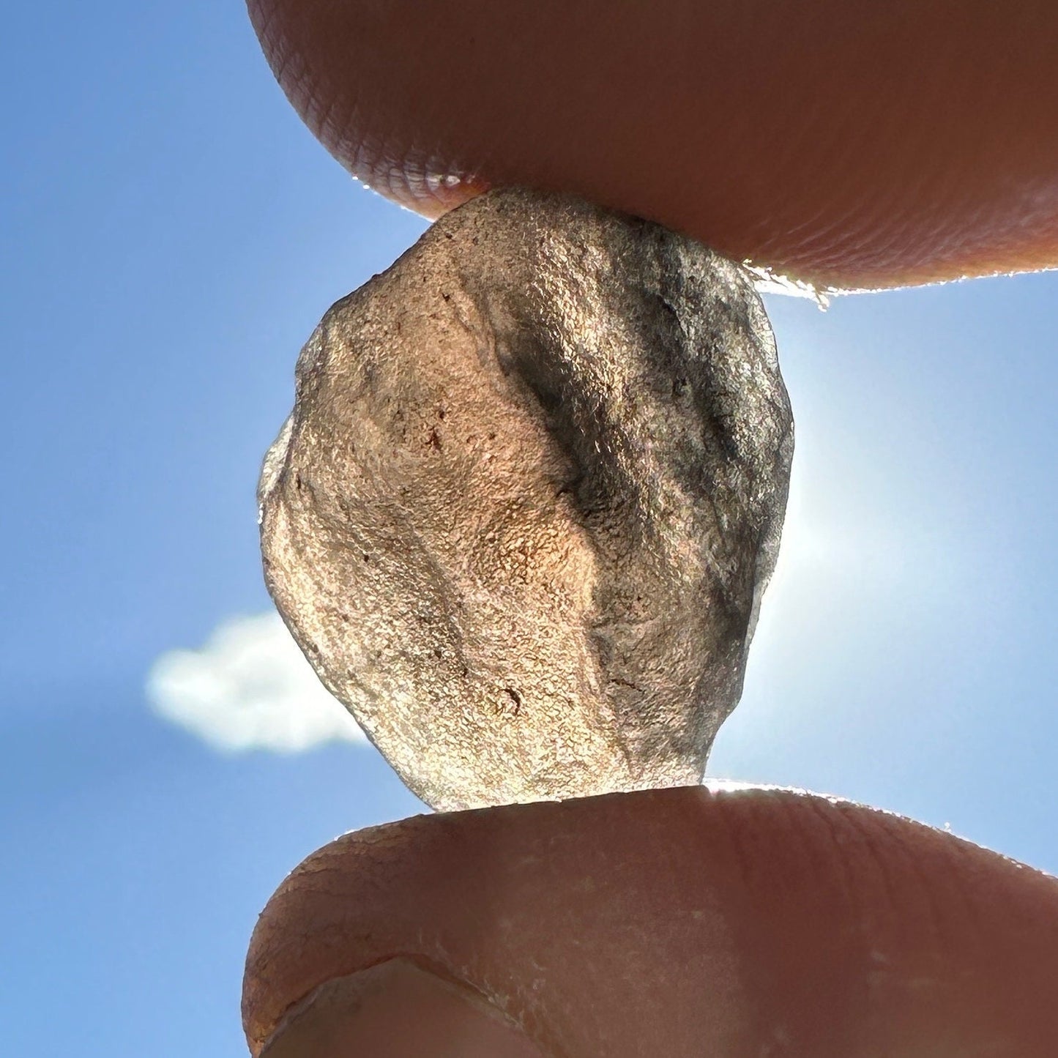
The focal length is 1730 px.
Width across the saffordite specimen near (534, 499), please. 1.7cm
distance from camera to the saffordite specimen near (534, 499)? 5.6cm
